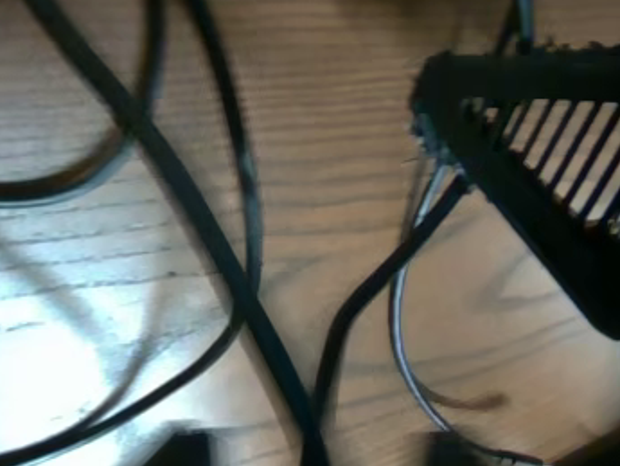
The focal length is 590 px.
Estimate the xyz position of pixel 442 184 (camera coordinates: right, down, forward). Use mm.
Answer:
(56, -20, 248)

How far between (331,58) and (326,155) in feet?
0.112

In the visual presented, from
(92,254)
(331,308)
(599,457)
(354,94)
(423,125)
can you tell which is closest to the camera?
(423,125)

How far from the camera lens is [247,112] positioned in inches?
7.68

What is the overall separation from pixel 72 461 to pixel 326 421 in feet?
0.353

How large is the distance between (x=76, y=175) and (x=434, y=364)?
189 millimetres

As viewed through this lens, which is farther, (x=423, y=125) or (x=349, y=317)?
(x=349, y=317)

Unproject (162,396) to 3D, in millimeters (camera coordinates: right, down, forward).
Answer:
(-55, 61, 215)

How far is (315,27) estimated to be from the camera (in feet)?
0.646

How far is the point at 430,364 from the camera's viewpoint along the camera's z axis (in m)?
0.284

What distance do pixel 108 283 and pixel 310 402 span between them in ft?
0.351

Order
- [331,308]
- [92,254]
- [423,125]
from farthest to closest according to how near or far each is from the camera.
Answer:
[331,308], [92,254], [423,125]

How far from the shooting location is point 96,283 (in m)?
0.189

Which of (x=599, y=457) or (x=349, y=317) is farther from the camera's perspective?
(x=599, y=457)

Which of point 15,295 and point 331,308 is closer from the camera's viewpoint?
point 15,295

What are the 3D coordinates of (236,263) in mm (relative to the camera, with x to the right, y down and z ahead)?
(-27, 11, 212)

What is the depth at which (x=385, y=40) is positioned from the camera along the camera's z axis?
21.2 cm

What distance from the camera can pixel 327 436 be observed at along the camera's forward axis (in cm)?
26.6

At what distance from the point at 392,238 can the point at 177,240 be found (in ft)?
0.303

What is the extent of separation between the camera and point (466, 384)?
0.993 ft

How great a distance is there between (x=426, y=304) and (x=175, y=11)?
0.542 ft

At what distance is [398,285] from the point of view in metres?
0.254

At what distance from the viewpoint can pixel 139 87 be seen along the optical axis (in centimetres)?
17.6
